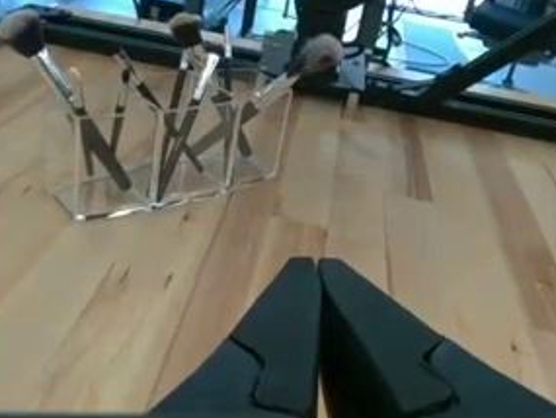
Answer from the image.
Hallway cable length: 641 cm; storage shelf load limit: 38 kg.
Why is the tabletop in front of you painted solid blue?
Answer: The tabletop isn't blue; it has a light brown wood-grain surface.
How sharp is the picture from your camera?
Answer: Somewhat soft and blurry
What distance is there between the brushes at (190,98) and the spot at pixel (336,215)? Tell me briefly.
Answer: About 148 mm apart.
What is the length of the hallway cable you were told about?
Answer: The hallway cable is 641 cm long.
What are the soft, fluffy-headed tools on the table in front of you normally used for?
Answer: Applying makeup
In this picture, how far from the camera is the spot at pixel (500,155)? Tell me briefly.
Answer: Estimated at 677 mm.
